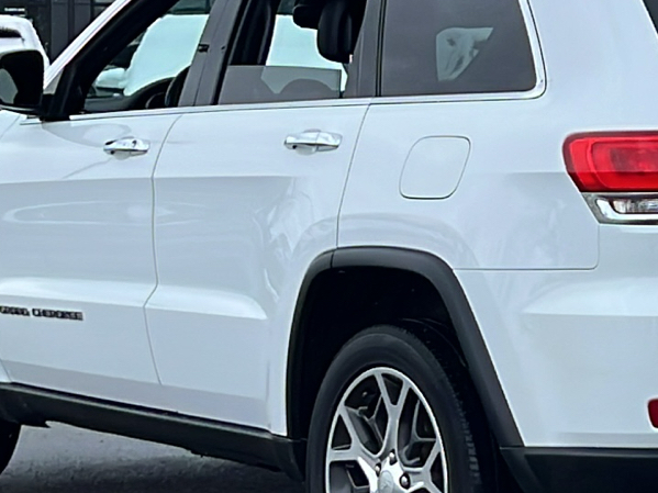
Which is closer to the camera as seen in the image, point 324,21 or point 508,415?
point 508,415

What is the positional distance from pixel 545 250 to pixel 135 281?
1788mm

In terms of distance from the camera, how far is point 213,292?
5.57 metres

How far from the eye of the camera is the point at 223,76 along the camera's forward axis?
18.9ft

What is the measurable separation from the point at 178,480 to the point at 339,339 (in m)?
2.16

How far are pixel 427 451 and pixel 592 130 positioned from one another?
3.18 feet

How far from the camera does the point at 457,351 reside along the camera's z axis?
16.0ft

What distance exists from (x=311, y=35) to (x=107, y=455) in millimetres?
2722

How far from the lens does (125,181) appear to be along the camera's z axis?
236 inches

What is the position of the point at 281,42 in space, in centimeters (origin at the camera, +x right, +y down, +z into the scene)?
(-13, -56, 569)

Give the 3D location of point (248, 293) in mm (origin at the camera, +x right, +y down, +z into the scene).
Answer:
(-209, 124, 5419)

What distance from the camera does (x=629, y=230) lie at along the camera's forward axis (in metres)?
4.38

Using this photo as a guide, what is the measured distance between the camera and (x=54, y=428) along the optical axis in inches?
331

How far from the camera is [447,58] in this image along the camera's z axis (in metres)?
5.01

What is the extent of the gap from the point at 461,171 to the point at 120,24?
6.65 ft

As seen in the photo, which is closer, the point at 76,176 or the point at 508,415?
the point at 508,415

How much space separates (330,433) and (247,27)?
126 cm

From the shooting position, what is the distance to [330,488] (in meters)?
5.21

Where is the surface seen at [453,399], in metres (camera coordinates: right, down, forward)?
(0.29, 0.35, 4.75)

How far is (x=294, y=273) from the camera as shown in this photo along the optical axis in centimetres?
520
